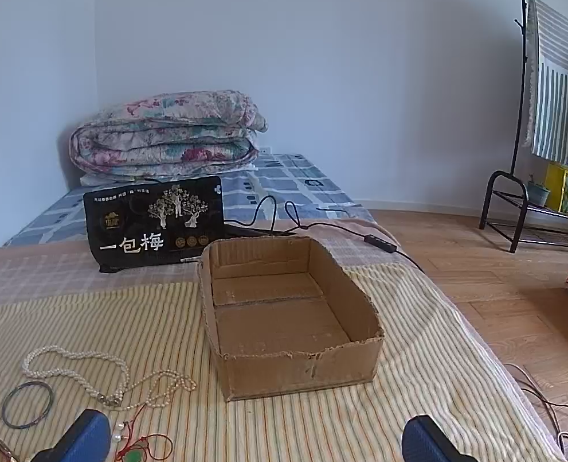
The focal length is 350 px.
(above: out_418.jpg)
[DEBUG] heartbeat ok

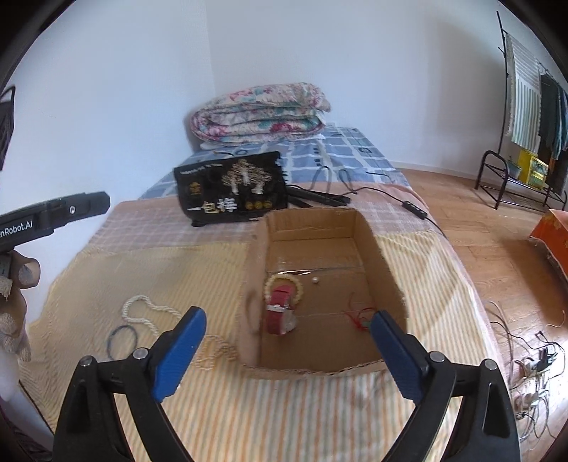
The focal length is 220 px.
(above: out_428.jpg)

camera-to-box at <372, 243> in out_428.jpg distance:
29.9 cm.
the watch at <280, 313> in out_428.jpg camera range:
22.3 cm.
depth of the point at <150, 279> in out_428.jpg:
35.3 cm.
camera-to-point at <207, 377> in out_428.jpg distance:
22.2 cm.
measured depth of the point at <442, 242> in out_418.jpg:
164.6 cm.
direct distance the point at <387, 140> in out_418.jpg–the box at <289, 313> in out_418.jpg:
168.1 cm.
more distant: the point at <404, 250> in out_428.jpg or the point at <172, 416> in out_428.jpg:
The point at <404, 250> in out_428.jpg.
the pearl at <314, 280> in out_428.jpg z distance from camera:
32.2 cm.
